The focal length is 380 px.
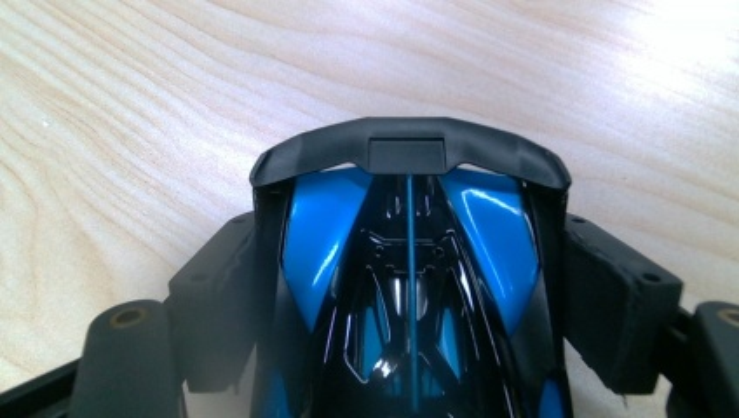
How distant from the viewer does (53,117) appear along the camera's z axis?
13.1 centimetres

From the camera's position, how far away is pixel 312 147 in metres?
0.074

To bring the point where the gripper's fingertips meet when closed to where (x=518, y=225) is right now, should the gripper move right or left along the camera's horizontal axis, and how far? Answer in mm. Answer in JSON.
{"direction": "right", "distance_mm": 19}

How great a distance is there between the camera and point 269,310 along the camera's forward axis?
0.232 feet

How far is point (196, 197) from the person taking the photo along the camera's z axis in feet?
0.387

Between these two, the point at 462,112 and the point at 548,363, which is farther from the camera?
the point at 462,112

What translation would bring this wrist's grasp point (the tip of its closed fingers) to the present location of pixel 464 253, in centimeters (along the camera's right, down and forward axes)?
(0.9, 0.2, -4.3)

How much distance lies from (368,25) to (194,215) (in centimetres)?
9.3

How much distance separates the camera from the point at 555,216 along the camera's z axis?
0.075m

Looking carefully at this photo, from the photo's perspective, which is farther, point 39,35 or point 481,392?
point 39,35

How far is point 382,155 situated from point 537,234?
3.3cm

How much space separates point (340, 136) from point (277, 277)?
3.0 centimetres

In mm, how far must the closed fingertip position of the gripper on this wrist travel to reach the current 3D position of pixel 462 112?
47

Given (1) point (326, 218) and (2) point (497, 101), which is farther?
(2) point (497, 101)

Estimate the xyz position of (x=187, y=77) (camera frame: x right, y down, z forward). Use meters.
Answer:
(-0.066, -0.047, 0.136)

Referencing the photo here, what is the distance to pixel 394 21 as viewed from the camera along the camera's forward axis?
144 millimetres

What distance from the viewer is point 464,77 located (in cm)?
13.3

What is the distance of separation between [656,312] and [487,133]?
0.042 metres

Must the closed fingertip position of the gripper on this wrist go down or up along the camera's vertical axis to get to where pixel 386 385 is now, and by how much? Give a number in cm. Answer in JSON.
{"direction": "down", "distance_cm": 2.4}

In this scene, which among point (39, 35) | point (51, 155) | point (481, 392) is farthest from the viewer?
point (39, 35)

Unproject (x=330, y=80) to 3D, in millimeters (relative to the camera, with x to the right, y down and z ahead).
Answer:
(-14, -45, 134)

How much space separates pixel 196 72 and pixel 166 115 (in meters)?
0.020

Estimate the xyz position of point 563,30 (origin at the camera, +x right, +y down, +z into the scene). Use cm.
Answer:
(7.3, -6.6, 14.0)

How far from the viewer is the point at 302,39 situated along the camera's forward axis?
142 mm

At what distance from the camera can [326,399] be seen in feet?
0.213

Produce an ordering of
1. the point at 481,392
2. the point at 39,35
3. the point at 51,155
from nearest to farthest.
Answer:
the point at 481,392, the point at 51,155, the point at 39,35

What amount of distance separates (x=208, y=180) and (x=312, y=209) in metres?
0.063
